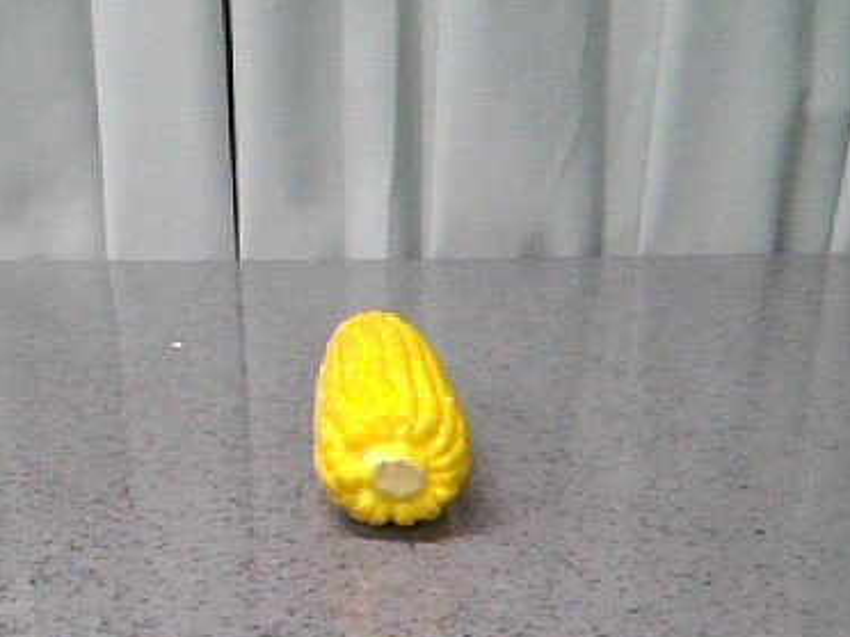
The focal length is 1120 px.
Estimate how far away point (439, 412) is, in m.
0.370
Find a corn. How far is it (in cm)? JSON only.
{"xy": [389, 416], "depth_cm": 36.2}
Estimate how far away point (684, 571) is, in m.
0.348
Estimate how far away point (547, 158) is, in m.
0.731
